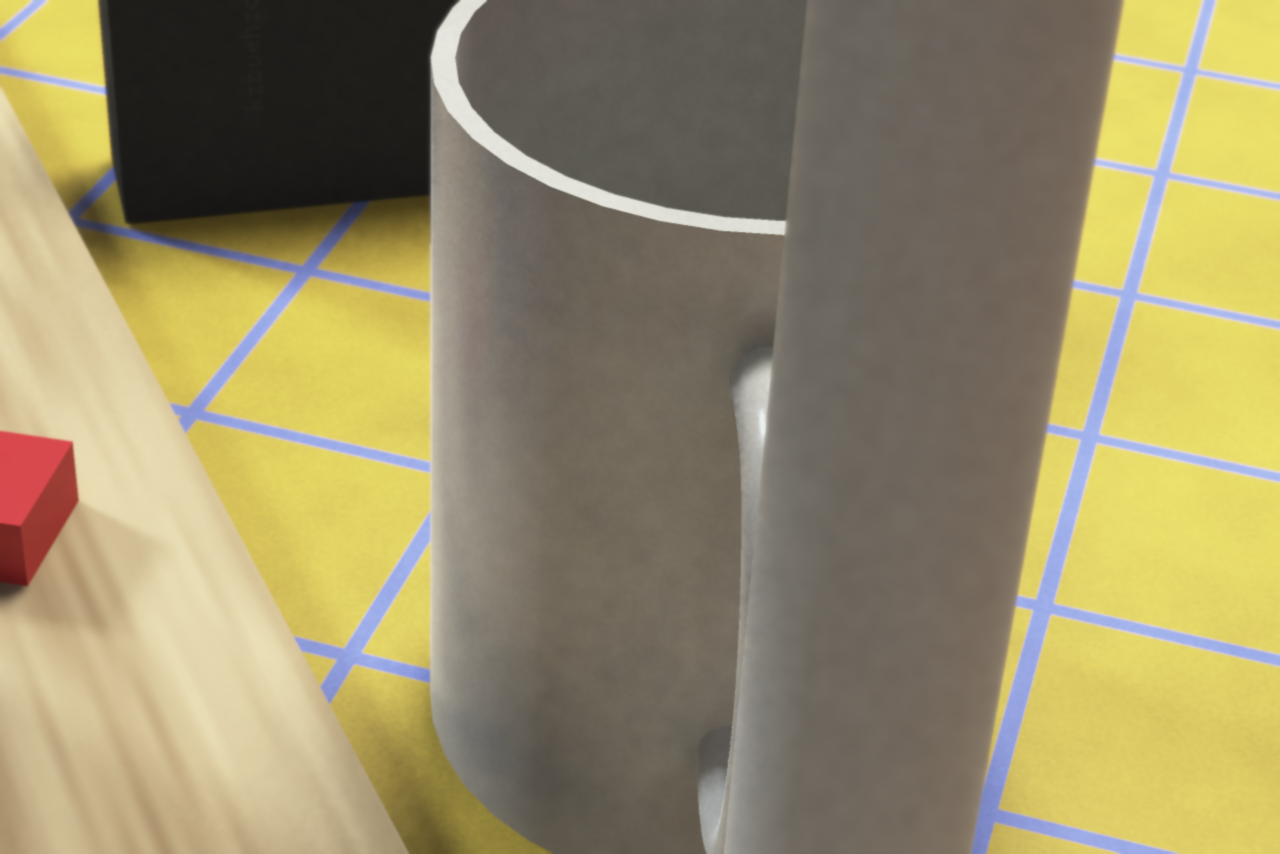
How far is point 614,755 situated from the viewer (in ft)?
1.089

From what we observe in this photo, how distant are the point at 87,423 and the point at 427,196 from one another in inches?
4.40

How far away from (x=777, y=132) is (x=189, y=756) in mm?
122

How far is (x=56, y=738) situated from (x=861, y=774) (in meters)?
0.187

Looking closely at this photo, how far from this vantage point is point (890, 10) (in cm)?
14.8

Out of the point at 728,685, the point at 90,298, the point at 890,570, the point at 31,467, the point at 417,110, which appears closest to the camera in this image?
the point at 890,570

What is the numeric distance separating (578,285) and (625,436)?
0.068ft

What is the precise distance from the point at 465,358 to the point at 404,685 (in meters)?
0.077

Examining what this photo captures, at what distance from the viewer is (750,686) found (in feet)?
0.610

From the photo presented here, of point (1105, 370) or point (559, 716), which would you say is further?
point (1105, 370)

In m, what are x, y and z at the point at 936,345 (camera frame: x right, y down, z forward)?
(0.019, -0.005, 0.160)

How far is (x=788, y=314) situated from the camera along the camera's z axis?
167mm

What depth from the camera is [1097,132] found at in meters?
0.157

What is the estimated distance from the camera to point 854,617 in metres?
0.174

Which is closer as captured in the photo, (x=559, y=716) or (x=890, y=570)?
(x=890, y=570)

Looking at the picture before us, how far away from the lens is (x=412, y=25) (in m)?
0.468

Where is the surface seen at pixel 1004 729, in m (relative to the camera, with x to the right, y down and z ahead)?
(0.055, 0.045, 0.373)

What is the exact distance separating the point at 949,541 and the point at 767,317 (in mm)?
121

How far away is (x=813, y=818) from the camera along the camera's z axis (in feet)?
0.609

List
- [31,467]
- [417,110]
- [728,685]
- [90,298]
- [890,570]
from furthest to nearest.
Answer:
[417,110]
[90,298]
[31,467]
[728,685]
[890,570]

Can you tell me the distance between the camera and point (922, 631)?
0.571 ft

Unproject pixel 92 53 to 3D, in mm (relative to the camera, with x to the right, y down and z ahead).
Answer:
(-117, -80, 533)

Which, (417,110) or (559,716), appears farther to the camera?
(417,110)
